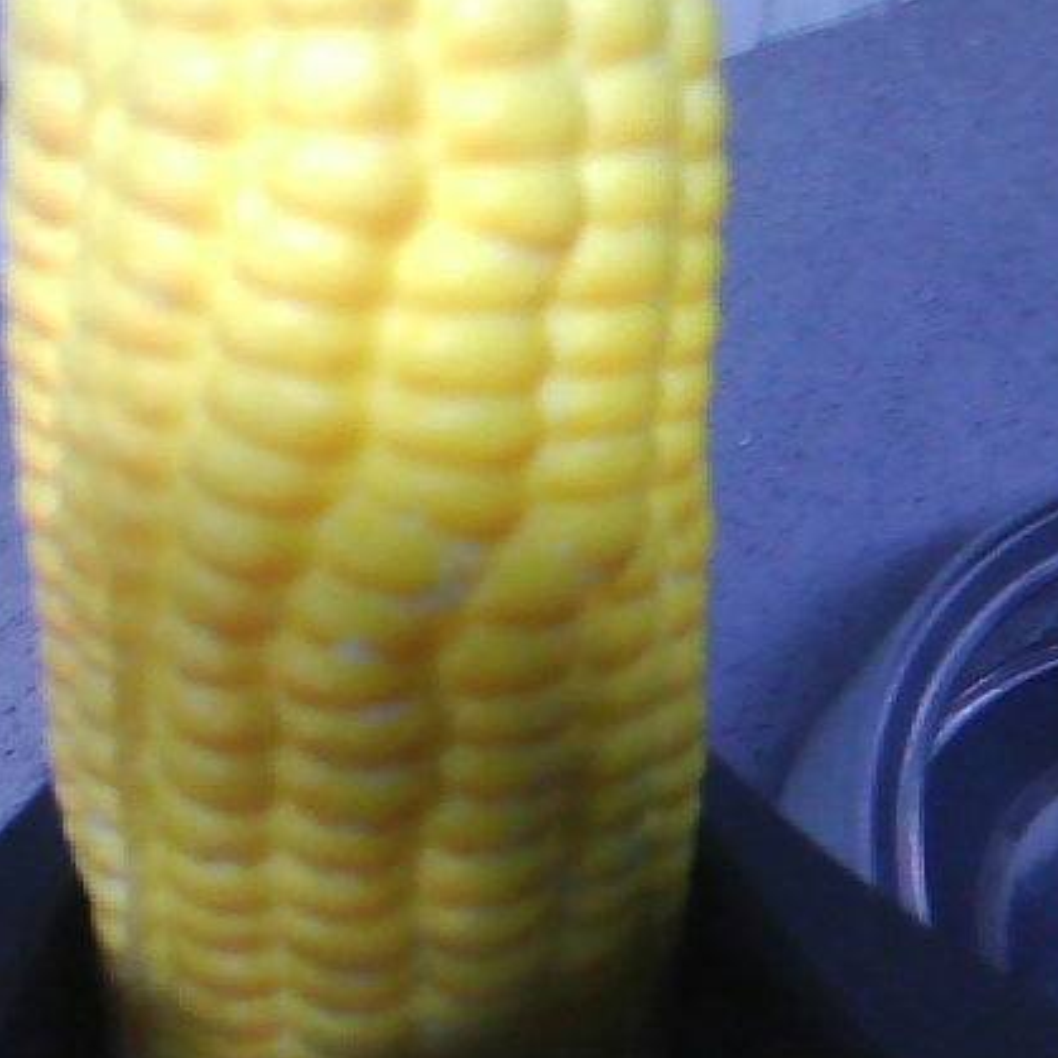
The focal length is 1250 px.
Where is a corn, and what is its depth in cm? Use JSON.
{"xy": [367, 203], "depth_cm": 6.7}
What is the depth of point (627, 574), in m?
0.078
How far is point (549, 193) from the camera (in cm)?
6.8
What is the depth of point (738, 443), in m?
0.486
